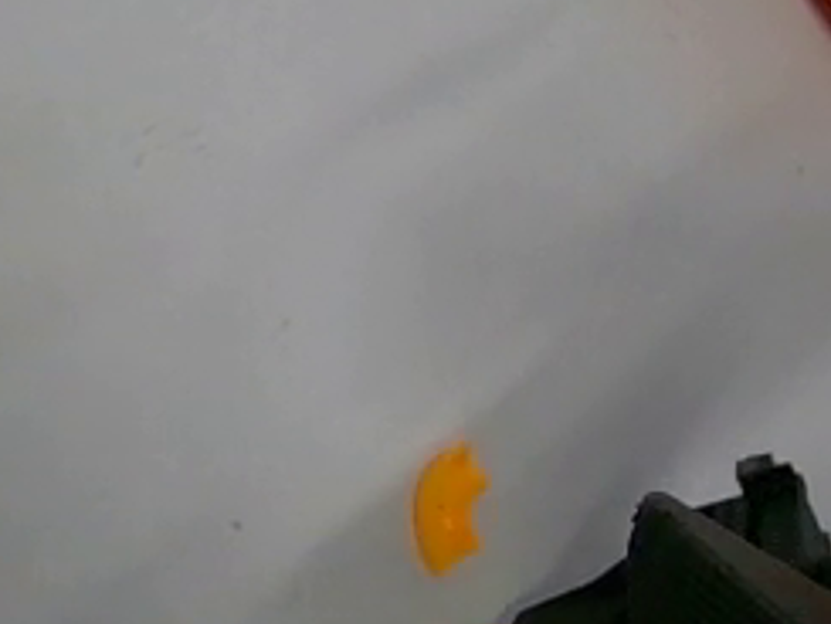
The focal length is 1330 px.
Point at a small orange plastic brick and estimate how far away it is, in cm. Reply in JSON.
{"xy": [449, 483], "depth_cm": 42.2}
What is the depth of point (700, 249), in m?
0.517
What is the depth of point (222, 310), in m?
0.394
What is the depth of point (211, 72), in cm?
40.7
